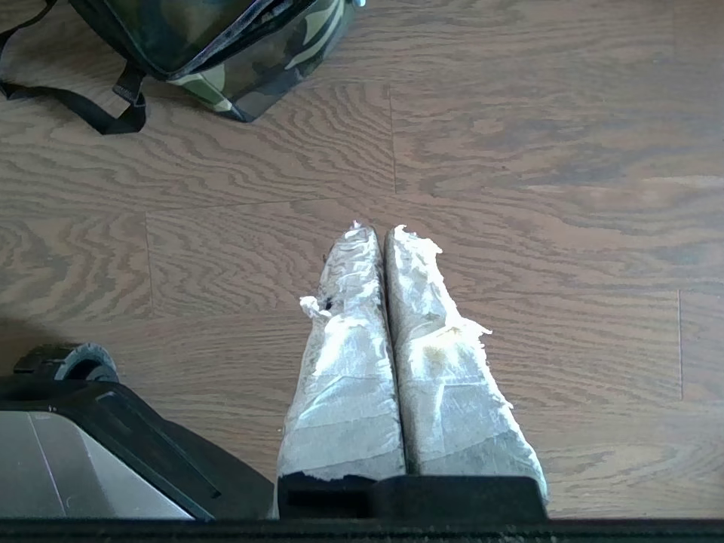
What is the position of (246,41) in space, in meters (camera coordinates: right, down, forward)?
(-0.099, -0.197, 0.413)

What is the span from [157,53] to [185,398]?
15.29 inches

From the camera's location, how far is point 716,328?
0.571m

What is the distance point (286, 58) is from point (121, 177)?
0.835 feet

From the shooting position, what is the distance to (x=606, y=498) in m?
0.583

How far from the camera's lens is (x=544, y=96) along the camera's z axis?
1.848ft

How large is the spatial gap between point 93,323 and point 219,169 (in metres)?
0.246

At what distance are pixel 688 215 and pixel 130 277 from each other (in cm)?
65.5

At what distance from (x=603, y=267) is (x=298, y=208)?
35.8 cm

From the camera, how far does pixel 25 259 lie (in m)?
0.582

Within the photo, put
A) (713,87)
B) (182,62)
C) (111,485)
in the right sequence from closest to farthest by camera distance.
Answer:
(111,485) → (182,62) → (713,87)

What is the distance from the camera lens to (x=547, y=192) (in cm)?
56.7

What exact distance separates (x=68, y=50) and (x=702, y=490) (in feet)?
3.000

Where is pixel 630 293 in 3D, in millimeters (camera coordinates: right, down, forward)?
(306, 26, 570)

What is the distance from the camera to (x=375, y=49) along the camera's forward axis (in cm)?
56.5

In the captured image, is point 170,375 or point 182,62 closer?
point 182,62

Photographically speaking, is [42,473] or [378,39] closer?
[42,473]

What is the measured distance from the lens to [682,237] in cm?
56.6

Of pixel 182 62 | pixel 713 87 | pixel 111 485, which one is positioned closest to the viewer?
pixel 111 485

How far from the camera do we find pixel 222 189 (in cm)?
57.4

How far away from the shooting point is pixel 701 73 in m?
0.559

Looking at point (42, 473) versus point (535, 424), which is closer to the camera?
point (42, 473)

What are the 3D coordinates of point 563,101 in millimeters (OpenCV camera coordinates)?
(228, -193, 563)
